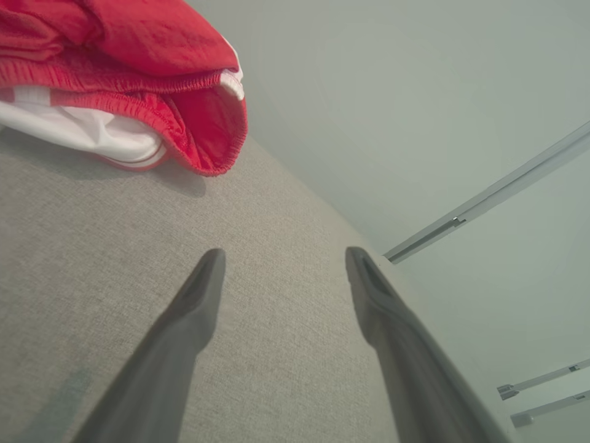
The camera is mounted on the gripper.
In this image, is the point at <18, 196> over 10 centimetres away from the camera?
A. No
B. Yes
B.
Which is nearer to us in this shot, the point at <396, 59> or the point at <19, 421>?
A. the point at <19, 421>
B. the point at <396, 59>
A.
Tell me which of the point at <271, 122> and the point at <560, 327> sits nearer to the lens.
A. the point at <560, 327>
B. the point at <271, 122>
B.
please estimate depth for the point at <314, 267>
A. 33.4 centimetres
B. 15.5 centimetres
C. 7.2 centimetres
A.
